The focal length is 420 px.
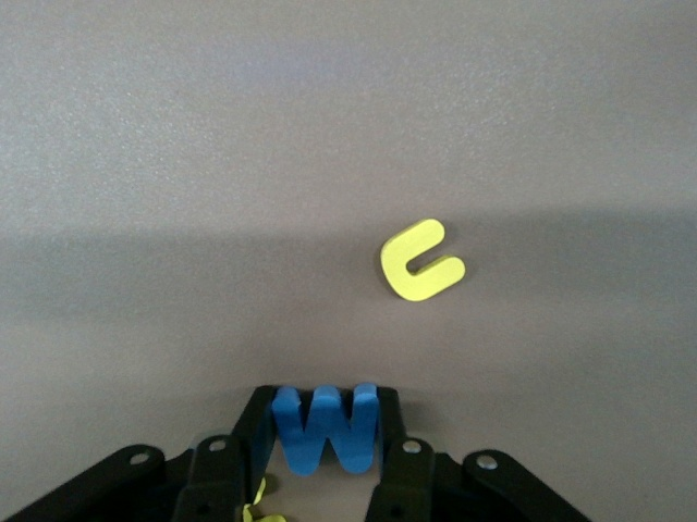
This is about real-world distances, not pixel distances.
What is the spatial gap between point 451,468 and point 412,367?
0.138 ft

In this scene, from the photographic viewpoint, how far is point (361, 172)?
5.51 inches

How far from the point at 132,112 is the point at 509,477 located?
6.05 inches

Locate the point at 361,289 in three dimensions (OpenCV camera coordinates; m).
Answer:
(0.003, 0.008, 0.147)

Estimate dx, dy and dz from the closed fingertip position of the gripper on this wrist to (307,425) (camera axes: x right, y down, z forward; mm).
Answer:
(-5, -6, -18)

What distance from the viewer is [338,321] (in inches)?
5.86

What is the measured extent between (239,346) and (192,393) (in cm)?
2.6

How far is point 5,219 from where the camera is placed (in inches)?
5.62

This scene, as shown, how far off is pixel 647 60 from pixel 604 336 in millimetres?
93

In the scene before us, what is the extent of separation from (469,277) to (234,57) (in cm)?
10.6

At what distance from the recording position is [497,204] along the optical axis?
0.466ft

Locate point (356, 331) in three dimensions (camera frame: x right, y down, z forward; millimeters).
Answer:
(2, 23, 150)

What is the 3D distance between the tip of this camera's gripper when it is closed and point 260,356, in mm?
39

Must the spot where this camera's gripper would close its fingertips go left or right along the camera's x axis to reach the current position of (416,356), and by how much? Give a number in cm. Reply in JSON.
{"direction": "right", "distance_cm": 3.3}

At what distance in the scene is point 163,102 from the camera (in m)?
0.14

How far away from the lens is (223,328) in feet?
0.49

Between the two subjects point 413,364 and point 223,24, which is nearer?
point 223,24

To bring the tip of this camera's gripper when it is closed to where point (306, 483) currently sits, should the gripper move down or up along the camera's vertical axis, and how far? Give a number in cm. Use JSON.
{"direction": "down", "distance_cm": 2.1}

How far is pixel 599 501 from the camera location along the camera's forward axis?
0.16 m

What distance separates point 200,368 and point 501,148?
129mm

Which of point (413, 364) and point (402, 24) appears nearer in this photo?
point (402, 24)

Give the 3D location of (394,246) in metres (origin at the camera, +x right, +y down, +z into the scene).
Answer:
(0.014, -0.006, 0.137)

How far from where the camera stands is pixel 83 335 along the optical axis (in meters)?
0.15

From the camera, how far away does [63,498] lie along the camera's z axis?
0.09 meters
